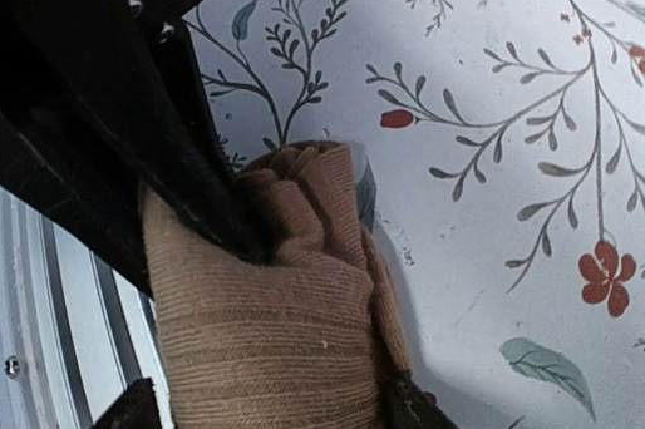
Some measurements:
Query: Lateral shift needed to align the end effector with the brown knit @ (x=277, y=350)?
Result: 0.1cm to the right
Query: To have my jaws aim straight at the brown knit @ (x=277, y=350), which way in my camera view: up or down?
Result: up
